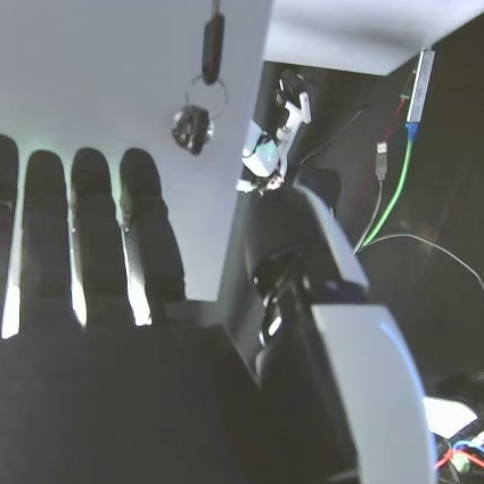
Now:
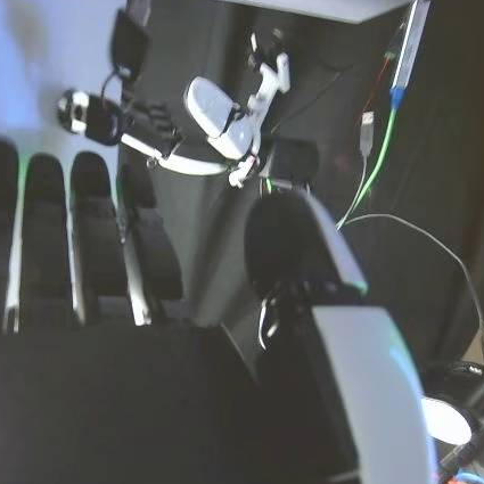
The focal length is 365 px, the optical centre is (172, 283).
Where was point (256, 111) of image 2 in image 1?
[284, 140]
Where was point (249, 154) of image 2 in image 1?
[277, 174]
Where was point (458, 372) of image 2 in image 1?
[479, 380]
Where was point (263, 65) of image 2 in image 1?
[288, 102]
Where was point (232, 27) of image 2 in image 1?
[273, 81]
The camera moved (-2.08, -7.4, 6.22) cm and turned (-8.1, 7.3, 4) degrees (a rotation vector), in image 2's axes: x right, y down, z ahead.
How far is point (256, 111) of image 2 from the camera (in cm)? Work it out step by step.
Same point in image 1: (284, 140)
Lens distortion: small
Without the rotation = (284, 140) rotated by (8.1, -7.3, -4) degrees = (228, 76)
Shift in y = 76 − 111 = -35 px
Pixels from centre = 76 − 283 = -207 px
Depth = (focal length × move down − pixels from centre × move ahead) ÷ shift = (365 × (-7.4) − (-207) × 6.22) ÷ (-35) = (-2701 − (-1287.54)) ÷ (-35) = -1413.46 ÷ (-35) = 40.4 cm
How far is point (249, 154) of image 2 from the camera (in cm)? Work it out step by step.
Same point in image 1: (277, 174)
Lens distortion: small
Without the rotation = (277, 174) rotated by (8.1, -7.3, -4) degrees = (223, 113)
Shift in y = 113 − 154 = -41 px
Pixels from centre = 113 − 283 = -170 px
Depth = (focal length × move down − pixels from centre × move ahead) ÷ shift = (365 × (-7.4) − (-170) × 6.22) ÷ (-41) = (-2701 − (-1057.4)) ÷ (-41) = -1643.6 ÷ (-41) = 40.1 cm
